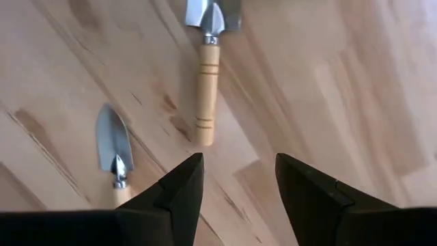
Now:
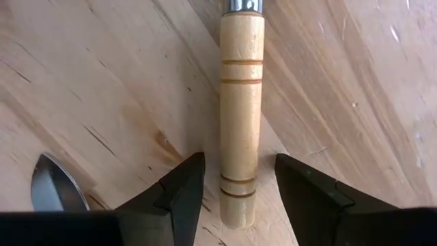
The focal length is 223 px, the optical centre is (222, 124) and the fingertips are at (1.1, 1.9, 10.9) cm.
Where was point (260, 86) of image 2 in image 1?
[217, 76]
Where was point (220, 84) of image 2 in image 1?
[198, 74]
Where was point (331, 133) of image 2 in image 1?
[252, 102]
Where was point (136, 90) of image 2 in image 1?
[157, 74]
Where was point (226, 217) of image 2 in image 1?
[196, 139]
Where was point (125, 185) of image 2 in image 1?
[145, 123]
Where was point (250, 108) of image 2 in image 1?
[211, 84]
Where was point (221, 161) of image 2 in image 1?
[197, 111]
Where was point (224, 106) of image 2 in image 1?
[199, 82]
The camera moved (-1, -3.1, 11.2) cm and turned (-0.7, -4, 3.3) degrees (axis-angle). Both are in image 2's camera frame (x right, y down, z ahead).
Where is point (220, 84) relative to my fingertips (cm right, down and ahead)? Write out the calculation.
In image 1: (198, 74)
Lens distortion: small, but there's too little parallax to triangulate reliably
Depth: about 9.3 cm
Right of the camera = (x - centre x) * depth / focal length = (220 - 222) * 9.3 / 223 = -0.1 cm
Down from the camera = (y - centre y) * depth / focal length = (84 - 124) * 9.3 / 223 = -1.7 cm
Offset = (right, down, depth) - fingertips = (-0.1, -1.7, 9.3) - (1.1, 1.9, 10.9) = (-1.2, -3.6, -1.6) cm
Between the fingers? no
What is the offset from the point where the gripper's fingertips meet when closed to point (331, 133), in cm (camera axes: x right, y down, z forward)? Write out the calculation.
In image 1: (252, 102)
Lens distortion: small
Without the rotation = (252, 102) rotated by (0.7, 4, -3.3) degrees = (267, 97)
Parallax in x = 267 - 331 = -64 px
Pixels from centre = 267 - 222 = 45 px
Depth = (focal length * move right - pixels from centre * move ahead) / parallax = (223 * (-1) - 45 * 11.2) / (-64) = (-223 - 504) / (-64) = -727 / (-64) = 11.4 cm
Right of the camera = (x - centre x) * depth / focal length = (331 - 222) * 11.4 / 223 = 5.6 cm
Down from the camera = (y - centre y) * depth / focal length = (133 - 124) * 11.4 / 223 = 0.5 cm
Offset = (right, down, depth) - fingertips = (5.6, 0.5, 11.4) - (1.1, 1.9, 10.9) = (4.5, -1.4, 0.5) cm
Between the fingers? maybe
